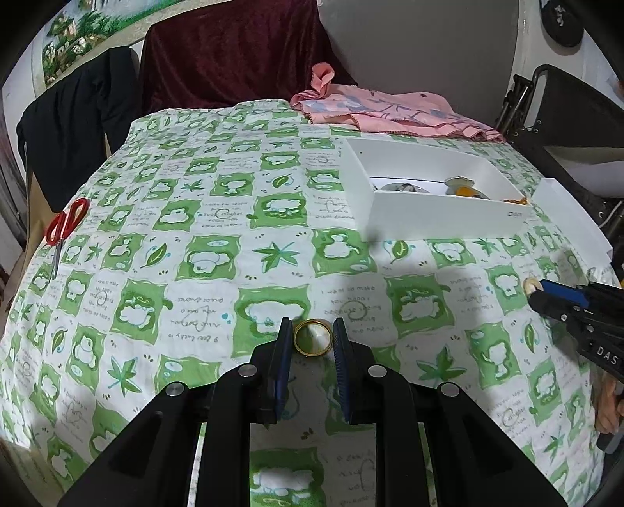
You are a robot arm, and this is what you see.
the spot at (x=328, y=77) vs the spot at (x=500, y=226) nearer camera: the spot at (x=500, y=226)
closer one (the spot at (x=322, y=80), the spot at (x=505, y=261)): the spot at (x=505, y=261)
3D dist the spot at (x=322, y=80) to the spot at (x=328, y=77): 1.5 centimetres
